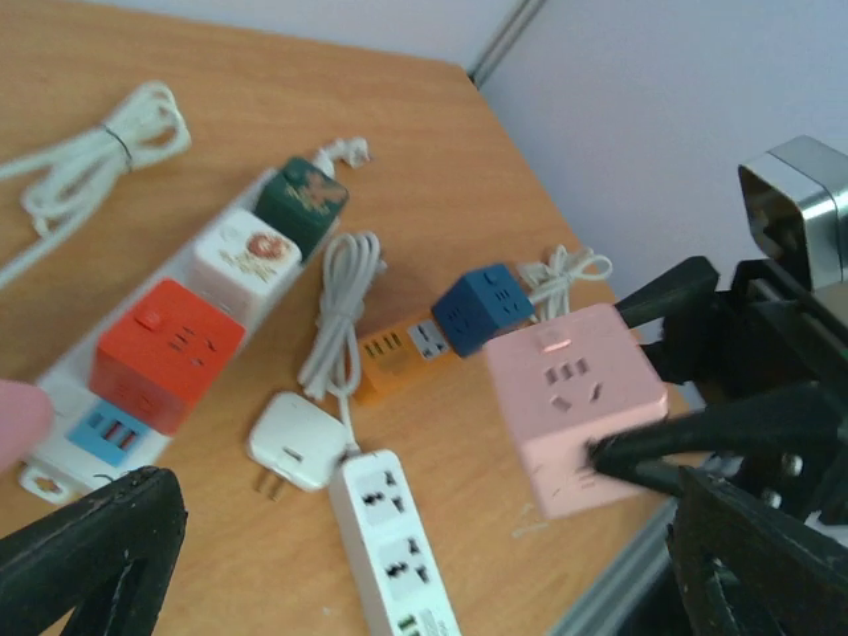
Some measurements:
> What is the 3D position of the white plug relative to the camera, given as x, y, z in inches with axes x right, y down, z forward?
(-3.4, 3.7, 14.7)
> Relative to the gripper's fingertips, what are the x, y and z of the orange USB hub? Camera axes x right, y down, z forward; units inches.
(-1.0, 0.0, 13.5)
